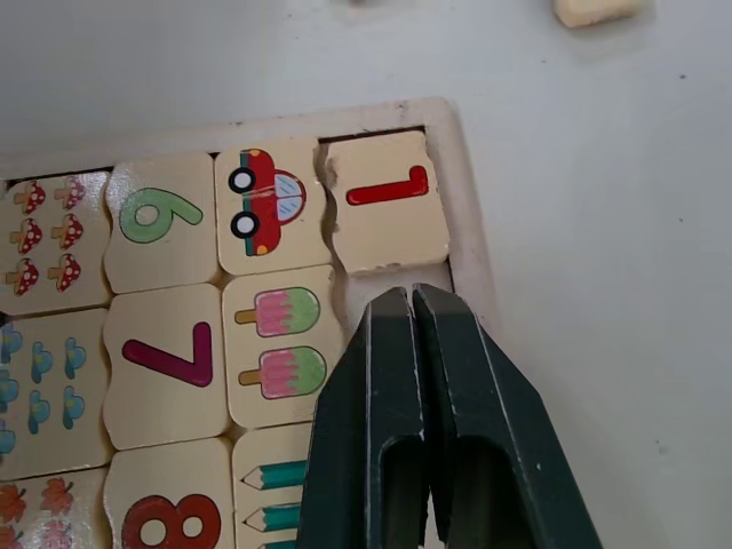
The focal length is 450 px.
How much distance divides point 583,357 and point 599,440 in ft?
0.06

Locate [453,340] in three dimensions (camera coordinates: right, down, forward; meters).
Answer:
(0.014, 0.011, 0.075)

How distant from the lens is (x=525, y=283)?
0.11 meters

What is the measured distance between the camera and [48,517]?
98 millimetres

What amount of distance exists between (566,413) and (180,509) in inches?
3.54

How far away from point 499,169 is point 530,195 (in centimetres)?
1.1

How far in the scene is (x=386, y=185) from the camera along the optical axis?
0.12 m

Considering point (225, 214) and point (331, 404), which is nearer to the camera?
point (331, 404)

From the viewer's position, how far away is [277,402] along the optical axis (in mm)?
103

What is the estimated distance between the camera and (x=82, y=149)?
0.409 ft

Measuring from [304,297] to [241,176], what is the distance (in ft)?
0.12

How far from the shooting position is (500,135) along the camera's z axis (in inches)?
4.85

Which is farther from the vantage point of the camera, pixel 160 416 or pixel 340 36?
pixel 340 36

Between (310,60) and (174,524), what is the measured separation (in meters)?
0.12

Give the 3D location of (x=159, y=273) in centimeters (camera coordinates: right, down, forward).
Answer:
(-5.1, 0.0, 11.1)

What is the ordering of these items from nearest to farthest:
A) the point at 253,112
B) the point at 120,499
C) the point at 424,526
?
1. the point at 424,526
2. the point at 120,499
3. the point at 253,112

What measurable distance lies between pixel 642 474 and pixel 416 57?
122 mm

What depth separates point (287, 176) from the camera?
11.7 cm

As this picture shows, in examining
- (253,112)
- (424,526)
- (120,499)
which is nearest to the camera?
(424,526)

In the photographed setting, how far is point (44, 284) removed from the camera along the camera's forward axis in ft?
0.36

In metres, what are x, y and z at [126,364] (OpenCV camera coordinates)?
(-0.056, 0.022, 0.105)

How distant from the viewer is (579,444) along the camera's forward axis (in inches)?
4.05
